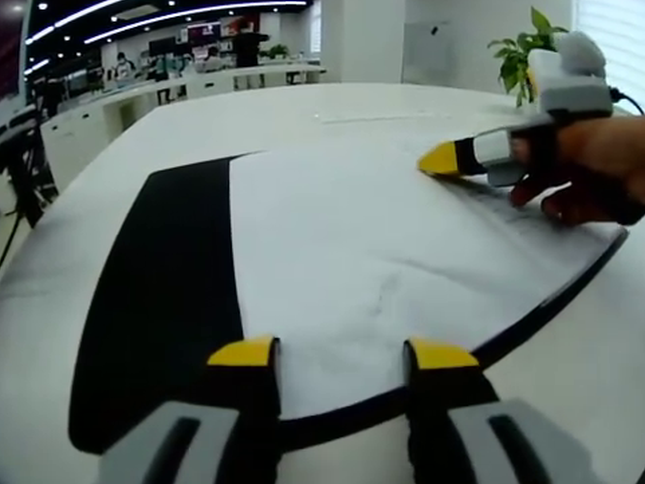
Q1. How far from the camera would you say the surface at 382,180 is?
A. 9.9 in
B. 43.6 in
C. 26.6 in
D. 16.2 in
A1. A. 9.9 in

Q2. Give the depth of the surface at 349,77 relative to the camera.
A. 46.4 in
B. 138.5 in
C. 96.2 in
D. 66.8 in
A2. C. 96.2 in

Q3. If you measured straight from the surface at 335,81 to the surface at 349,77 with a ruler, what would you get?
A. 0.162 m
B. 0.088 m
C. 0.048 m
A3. A. 0.162 m

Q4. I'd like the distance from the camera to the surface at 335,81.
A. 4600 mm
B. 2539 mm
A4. B. 2539 mm

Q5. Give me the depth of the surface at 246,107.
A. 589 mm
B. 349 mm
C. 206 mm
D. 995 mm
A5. A. 589 mm

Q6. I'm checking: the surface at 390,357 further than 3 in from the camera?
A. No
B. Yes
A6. B. Yes

